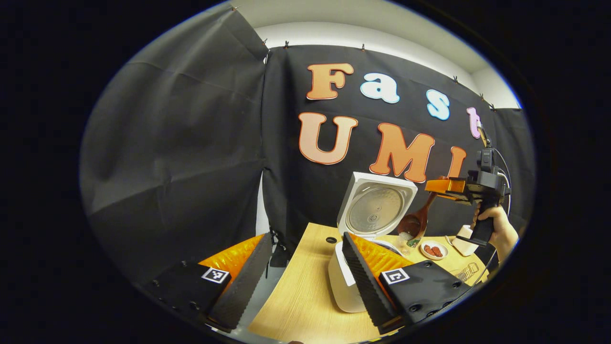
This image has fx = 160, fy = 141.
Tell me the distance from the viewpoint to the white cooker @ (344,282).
27.1 centimetres.
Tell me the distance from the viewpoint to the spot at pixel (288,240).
111.5 centimetres.
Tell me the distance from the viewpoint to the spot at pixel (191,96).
35.1 centimetres.
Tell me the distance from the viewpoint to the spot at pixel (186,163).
39.7 centimetres.
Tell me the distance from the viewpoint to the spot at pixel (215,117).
49.6 centimetres.
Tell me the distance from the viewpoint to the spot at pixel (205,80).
38.2 centimetres.
